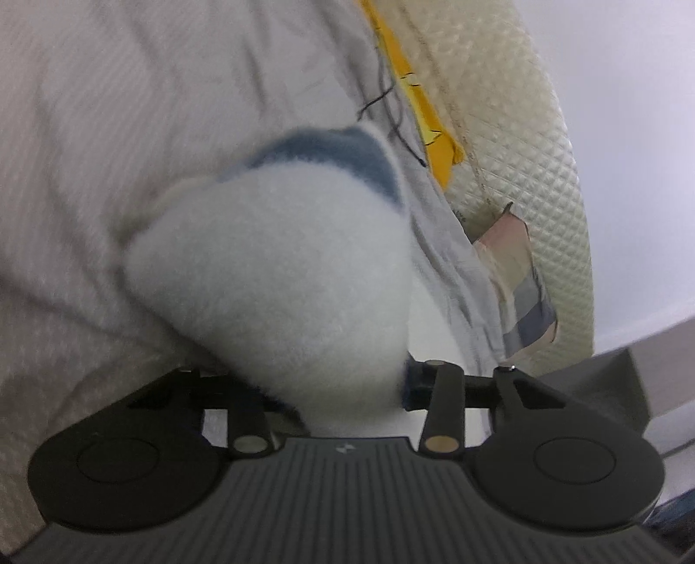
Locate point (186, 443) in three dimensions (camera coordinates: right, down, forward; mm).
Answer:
(-34, 36, 55)

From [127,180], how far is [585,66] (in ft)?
4.27

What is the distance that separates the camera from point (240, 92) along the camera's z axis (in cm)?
23.1

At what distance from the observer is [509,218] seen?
3.113ft

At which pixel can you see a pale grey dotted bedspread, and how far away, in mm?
(130, 130), 139 mm

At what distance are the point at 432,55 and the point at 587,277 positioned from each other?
3.433 feet

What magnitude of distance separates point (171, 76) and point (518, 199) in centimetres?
110.8

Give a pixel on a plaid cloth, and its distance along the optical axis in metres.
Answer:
(521, 282), 1.016 metres

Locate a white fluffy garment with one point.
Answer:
(278, 278)

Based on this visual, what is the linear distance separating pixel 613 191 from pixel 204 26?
139.9cm

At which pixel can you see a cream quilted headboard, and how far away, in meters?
[521, 130], 0.871 meters

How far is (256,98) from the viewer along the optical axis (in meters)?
0.25

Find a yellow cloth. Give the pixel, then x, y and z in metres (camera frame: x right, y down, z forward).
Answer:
(430, 130), at (0.213, -0.358, 0.740)

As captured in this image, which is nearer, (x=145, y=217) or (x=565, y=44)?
(x=145, y=217)

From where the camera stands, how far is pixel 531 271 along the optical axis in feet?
3.39

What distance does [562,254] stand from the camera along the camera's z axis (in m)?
1.05

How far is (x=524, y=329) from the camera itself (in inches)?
44.16

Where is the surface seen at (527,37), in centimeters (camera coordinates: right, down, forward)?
(56.9, -73.9, 68.9)

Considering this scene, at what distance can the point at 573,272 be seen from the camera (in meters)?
1.08

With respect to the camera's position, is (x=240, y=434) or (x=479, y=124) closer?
(x=240, y=434)

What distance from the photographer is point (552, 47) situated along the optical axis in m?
0.72

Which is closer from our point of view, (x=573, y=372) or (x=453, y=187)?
(x=453, y=187)
